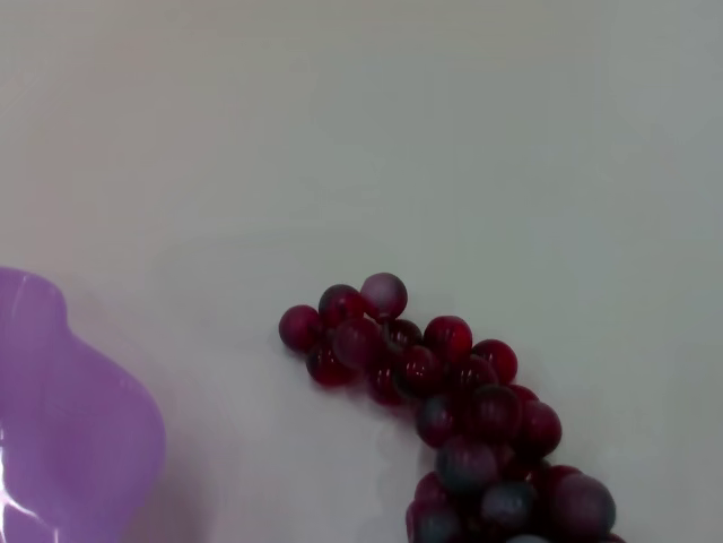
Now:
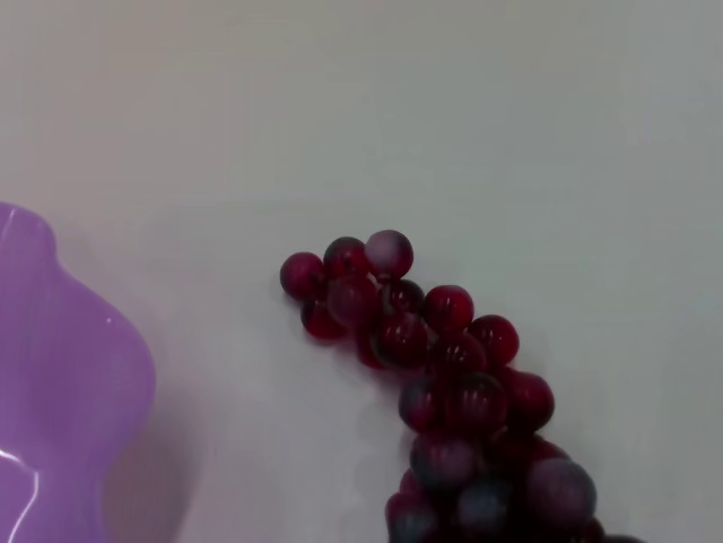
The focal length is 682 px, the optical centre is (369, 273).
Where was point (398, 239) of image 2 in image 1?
[393, 281]
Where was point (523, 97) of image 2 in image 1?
[510, 135]
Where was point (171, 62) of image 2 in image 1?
[169, 116]
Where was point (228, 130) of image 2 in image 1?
[227, 180]
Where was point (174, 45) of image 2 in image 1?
[172, 99]
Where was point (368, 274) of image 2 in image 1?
[365, 316]
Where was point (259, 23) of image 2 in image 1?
[253, 74]
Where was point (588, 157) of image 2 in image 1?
[575, 191]
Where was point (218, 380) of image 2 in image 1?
[224, 426]
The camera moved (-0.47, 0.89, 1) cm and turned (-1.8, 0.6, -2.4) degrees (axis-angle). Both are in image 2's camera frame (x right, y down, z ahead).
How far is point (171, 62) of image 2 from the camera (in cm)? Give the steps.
In image 1: (169, 116)
Lens distortion: small
Corrected for the turn = (169, 116) rotated by (1.8, -0.6, 2.4) degrees = (167, 84)
Parallax in y = 84 - 62 = 22 px
Pixels from centre = 84 - 273 = -189 px
Depth = (focal length * move down - pixels from centre * move ahead) / parallax = (682 * 0.89 - (-189) * 1) / 22 = (606.98 - (-189)) / 22 = 795.98 / 22 = 36.2 cm
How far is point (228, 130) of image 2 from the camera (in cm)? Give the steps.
In image 1: (227, 180)
Lens distortion: small
Corrected for the turn = (227, 180) rotated by (1.8, -0.6, 2.4) degrees = (223, 152)
Parallax in y = 152 - 130 = 22 px
Pixels from centre = 152 - 273 = -121 px
Depth = (focal length * move down - pixels from centre * move ahead) / parallax = (682 * 0.89 - (-121) * 1) / 22 = (606.98 - (-121)) / 22 = 727.98 / 22 = 33.1 cm
